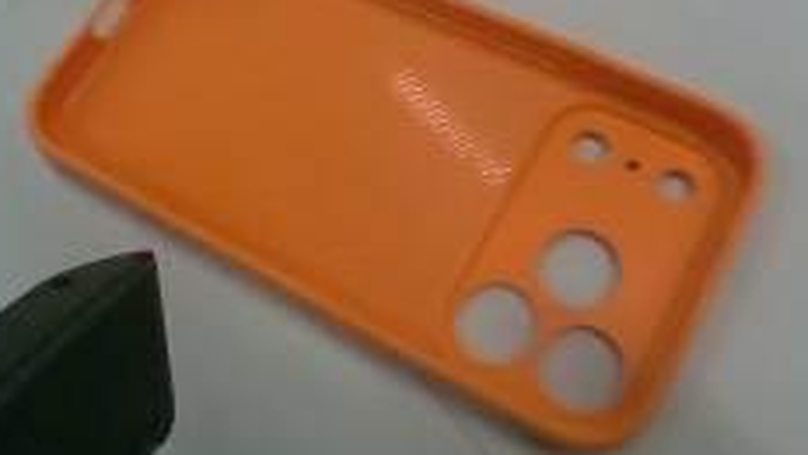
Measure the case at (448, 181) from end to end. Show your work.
True size ≈ 15.6 cm
Endpoints: (100, 7), (704, 309)
Size in the image = √((704 - 100)² + (309 - 7)²) = 675 px
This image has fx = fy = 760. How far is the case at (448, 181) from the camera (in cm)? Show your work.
Distance from the camera = focal length × true size / size in the image = 760 × 15.6 / 675 = 17.6 cm
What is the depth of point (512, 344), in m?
0.16
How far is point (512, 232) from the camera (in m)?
0.16
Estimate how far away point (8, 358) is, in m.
0.07
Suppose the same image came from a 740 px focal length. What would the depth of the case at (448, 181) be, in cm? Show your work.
Distance from the camera = focal length × true size / size in the image = 740 × 15.6 / 675 = 17.1 cm
